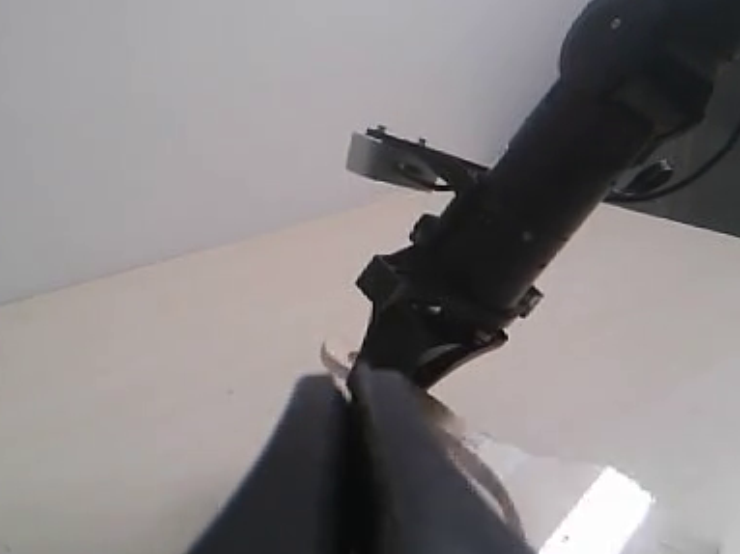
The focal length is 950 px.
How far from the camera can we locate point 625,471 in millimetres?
542

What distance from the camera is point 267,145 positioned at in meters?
0.870

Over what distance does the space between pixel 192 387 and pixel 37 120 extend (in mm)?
248

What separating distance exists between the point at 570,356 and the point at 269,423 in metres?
0.222

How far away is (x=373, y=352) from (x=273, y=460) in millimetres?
379

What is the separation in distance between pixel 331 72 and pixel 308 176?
0.103 metres

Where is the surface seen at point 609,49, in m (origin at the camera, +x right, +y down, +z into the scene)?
(0.102, -0.097, 0.402)

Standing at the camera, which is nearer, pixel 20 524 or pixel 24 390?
pixel 20 524

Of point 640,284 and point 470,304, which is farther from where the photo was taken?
point 640,284

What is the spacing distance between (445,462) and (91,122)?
0.701m

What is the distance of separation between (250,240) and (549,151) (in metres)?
0.507

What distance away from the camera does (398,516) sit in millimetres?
85

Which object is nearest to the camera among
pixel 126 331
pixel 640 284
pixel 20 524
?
pixel 20 524

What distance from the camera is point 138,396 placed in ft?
2.020

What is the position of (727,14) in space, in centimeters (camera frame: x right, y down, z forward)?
(14.4, -10.6, 38.2)

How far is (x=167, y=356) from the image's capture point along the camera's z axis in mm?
668

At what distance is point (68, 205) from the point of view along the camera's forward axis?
0.753m

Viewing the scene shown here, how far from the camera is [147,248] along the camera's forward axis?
819 mm

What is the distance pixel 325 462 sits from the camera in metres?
0.095

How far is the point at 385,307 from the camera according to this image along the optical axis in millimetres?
464

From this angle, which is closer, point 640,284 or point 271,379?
point 271,379

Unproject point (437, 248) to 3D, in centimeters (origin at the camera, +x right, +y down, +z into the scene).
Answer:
(3.2, -1.4, 45.4)

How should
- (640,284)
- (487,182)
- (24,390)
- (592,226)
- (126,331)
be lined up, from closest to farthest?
(487,182), (24,390), (126,331), (640,284), (592,226)
